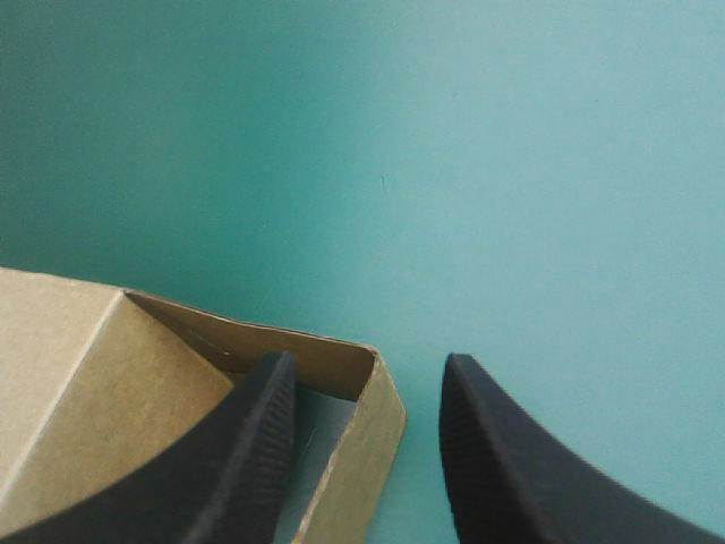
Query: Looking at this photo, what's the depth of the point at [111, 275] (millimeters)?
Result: 427 mm
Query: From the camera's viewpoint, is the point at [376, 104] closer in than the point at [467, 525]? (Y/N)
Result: N
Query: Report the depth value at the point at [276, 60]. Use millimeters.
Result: 461 mm
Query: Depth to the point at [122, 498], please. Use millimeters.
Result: 68 mm
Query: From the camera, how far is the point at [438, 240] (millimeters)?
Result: 399 mm
